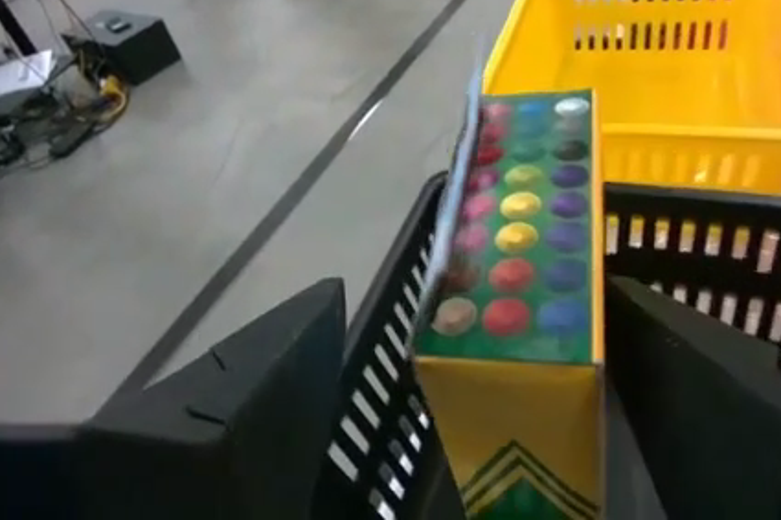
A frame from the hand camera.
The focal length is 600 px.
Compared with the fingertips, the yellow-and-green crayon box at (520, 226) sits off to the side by 0.8 centimeters to the right.
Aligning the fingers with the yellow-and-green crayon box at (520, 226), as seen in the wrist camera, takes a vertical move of 1.1 centimeters up.
